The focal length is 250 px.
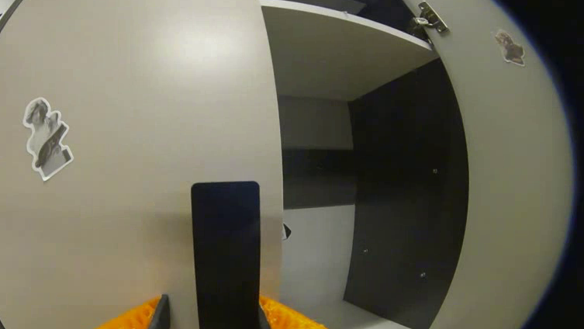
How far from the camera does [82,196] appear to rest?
105 mm

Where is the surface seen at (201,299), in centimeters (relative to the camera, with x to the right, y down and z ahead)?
(-3.9, 7.3, 9.5)

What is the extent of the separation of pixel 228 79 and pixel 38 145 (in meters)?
0.134

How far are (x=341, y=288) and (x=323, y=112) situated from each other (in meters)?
0.422

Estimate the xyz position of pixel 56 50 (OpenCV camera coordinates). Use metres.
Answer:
(-0.157, -0.107, 0.101)

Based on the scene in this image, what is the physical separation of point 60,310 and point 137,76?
0.647ft

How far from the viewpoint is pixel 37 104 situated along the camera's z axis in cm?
9.5

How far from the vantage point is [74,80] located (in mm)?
107

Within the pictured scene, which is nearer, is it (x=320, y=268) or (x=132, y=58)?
(x=132, y=58)

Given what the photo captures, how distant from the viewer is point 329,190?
1.577ft

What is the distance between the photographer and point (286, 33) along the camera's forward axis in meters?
0.240

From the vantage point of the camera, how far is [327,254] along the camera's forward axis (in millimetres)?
475

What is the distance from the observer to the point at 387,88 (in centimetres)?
38.2

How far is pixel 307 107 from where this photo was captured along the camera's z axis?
0.476 metres

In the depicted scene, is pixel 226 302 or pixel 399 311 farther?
pixel 399 311

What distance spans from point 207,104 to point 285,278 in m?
0.420

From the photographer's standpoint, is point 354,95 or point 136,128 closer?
point 136,128

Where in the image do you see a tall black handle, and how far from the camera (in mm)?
[225,280], 99 mm
